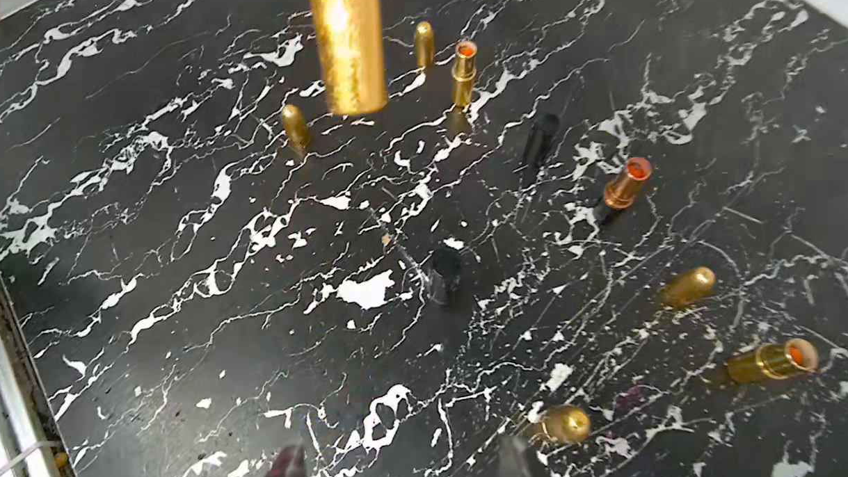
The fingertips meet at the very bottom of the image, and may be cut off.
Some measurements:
From the jaws, how far left or right is the black cap at pixel 443,264?
Answer:
2.3 centimetres to the right
How far should I advance the hand so its fingertips are level with the black cap at pixel 443,264?
Answer:
approximately 21.3 centimetres
